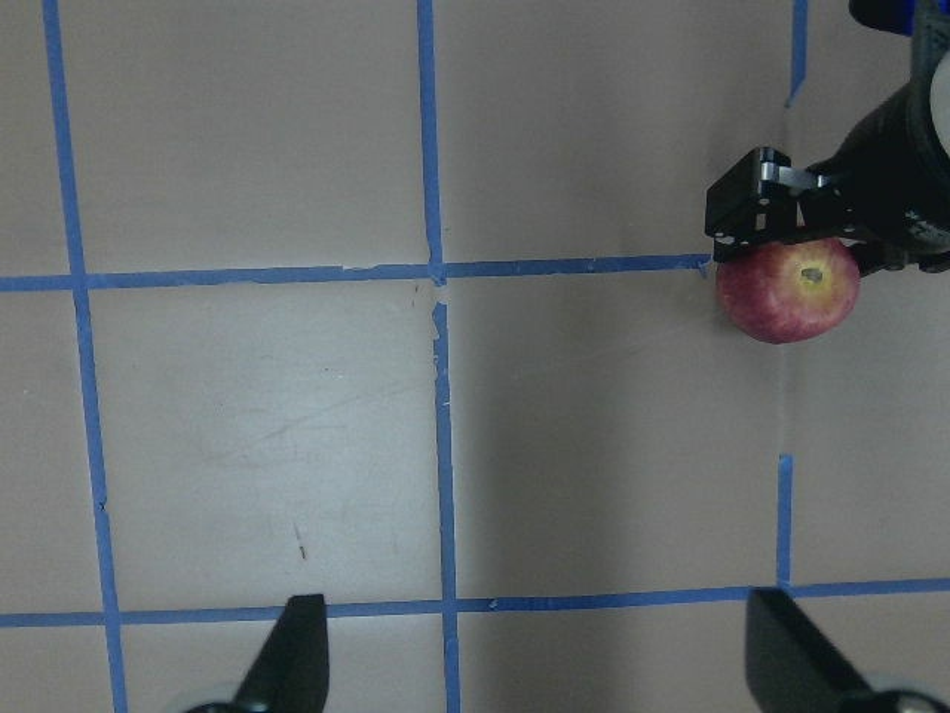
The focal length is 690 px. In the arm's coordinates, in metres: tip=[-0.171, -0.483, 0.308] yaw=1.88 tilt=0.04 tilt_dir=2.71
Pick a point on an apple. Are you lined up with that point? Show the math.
Apple: pixel (783, 293)
Going straight down, the gripper lands at: (488, 405)
Gap right in the image ≈ 0.171 m
Gap up in the image ≈ 0.072 m
Image right, in the arm's axes = (cos(yaw), sin(yaw)) = (cos(1.88), sin(1.88)) = (-0.304, 0.953)
Image up, in the arm's axes = (-sin(yaw), cos(yaw)) = (-0.953, -0.304)
Move = gap right × image right + gap up × image up = 0.171 × (-0.304, 0.953) + 0.072 × (-0.953, -0.304) = (-0.121, 0.141) m
Goal = tip + move = (-0.171, -0.483) + (-0.121, 0.141) = (-0.292, -0.342) m
Length of the move = √((-0.121)² + 0.141²) = 0.186 m
Lined up (within 0.02 m)? 0.186 ≥ 0.02, so no
